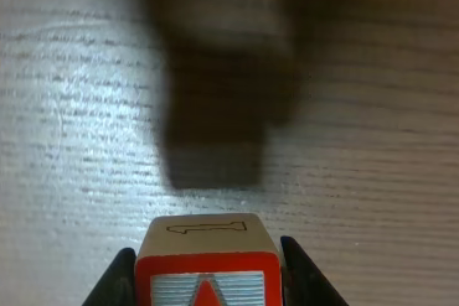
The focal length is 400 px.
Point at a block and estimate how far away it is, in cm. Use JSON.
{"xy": [209, 281], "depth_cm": 7.7}
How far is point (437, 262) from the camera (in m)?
0.14
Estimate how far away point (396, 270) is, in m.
0.14
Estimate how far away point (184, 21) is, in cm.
9.5
